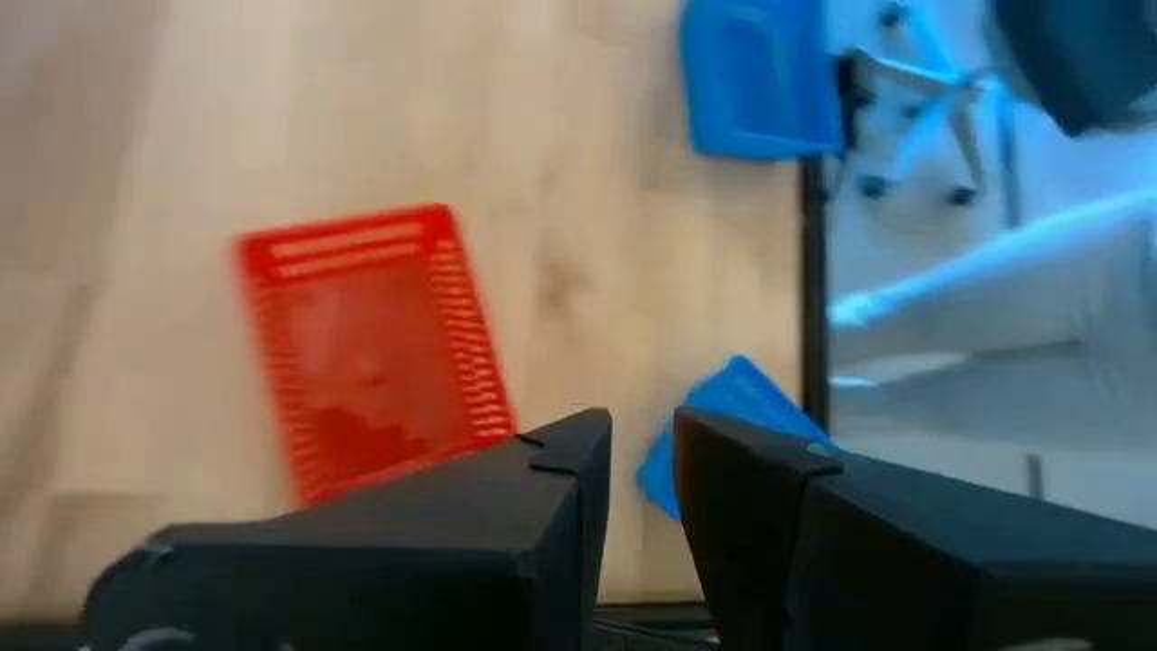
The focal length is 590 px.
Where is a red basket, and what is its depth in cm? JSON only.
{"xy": [384, 378], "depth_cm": 34.9}
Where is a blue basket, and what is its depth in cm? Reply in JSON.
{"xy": [756, 62], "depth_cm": 51.8}
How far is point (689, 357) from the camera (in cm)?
45.3
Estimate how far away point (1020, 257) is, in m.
0.796
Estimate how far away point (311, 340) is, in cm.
33.7
